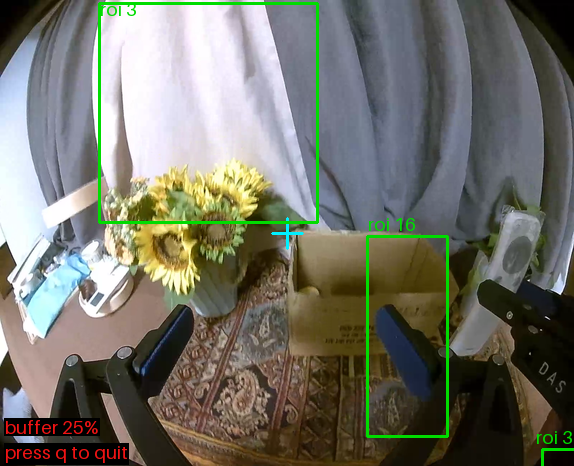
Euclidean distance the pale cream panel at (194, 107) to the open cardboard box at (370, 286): 49.0 centimetres
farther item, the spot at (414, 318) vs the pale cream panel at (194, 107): the pale cream panel at (194, 107)
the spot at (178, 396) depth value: 25.1 centimetres
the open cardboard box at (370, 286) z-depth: 41.2 centimetres
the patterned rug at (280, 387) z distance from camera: 27.7 centimetres
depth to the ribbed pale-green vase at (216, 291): 35.5 centimetres
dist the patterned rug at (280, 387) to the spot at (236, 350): 10.0 centimetres
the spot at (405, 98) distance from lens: 26.2 centimetres
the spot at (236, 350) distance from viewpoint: 33.5 centimetres
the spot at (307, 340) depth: 29.0 centimetres
